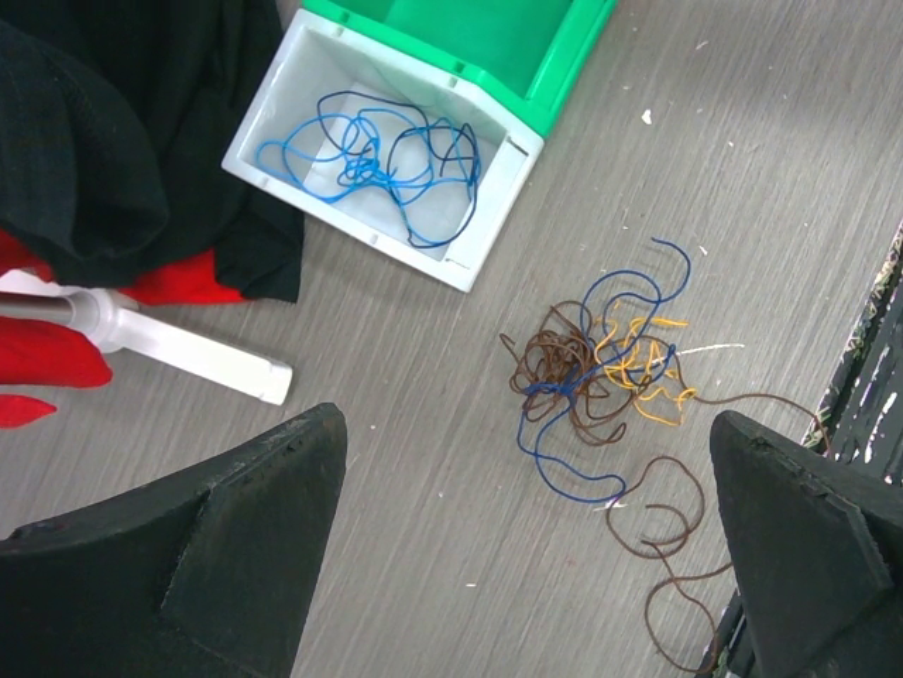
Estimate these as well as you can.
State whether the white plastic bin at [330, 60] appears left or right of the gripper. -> left
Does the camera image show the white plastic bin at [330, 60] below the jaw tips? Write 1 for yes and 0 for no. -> 0
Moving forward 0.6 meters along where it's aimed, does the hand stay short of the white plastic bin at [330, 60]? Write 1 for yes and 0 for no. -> 0
